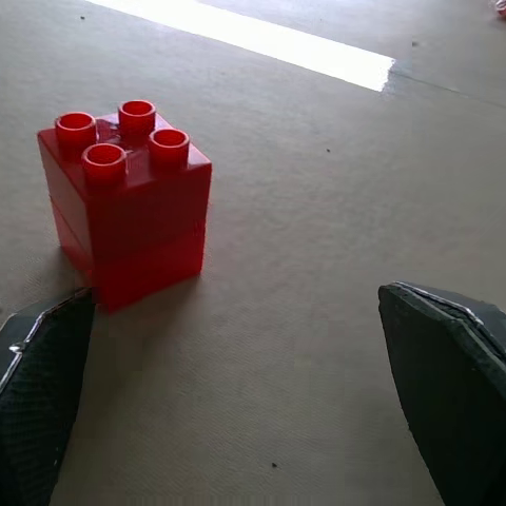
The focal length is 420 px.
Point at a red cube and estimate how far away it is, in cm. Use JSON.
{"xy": [129, 178], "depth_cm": 9.1}
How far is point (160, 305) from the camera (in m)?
0.11
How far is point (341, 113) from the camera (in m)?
0.19
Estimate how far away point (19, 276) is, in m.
0.11
